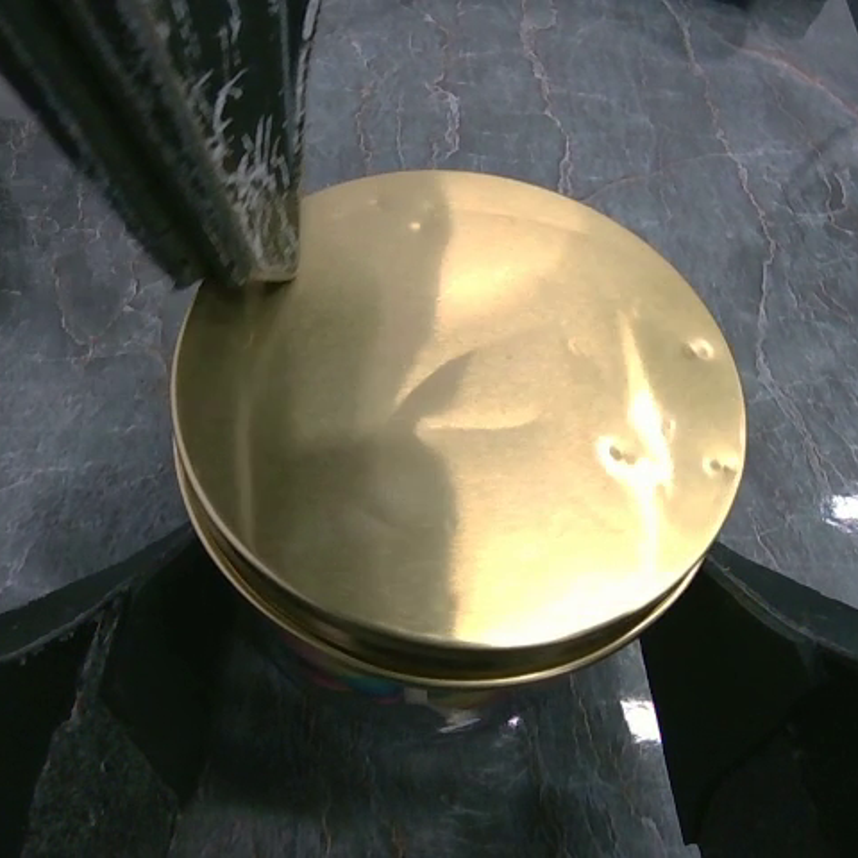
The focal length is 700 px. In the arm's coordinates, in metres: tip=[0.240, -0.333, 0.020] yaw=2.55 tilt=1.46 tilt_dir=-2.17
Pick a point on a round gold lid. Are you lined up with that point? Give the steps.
Round gold lid: at (467, 437)
Spot straight below the gripper: (437, 519)
Offset right in the picture ≈ -0.002 m
Offset up in the picture ≈ -0.017 m (as if seen from straight overhead; perspective puts the point's pixel above the landing spot)
Picture right, in the arm's axes = (cos(yaw), sin(yaw)) = (cos(2.55), sin(2.55)) = (-0.830, 0.558)
Picture up, in the arm's axes = (-sin(yaw), cos(yaw)) = (-0.558, -0.830)
Move = offset right × picture right + offset up × picture up = -0.002 × (-0.830, 0.558) + (-0.017) × (-0.558, -0.830) = (0.011, 0.013) m
Target = tip + move = (0.240, -0.333) + (0.011, 0.013) = (0.251, -0.320) m
Distance to move = √(0.011² + 0.013²) = 0.017 m
Lined up (within 0.02 m)? 0.017 < 0.02, so yes
